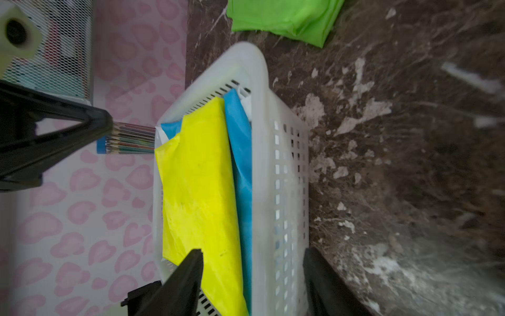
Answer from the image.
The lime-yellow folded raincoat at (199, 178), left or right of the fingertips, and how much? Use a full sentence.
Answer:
The off-center distance of the lime-yellow folded raincoat at (199, 178) from the gripper centerline is 5.4 centimeters left.
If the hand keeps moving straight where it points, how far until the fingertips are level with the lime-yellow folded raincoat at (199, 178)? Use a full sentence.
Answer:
Projected onto the approach axis, the distance from the fingertips to the lime-yellow folded raincoat at (199, 178) comes to 9.1 centimeters.
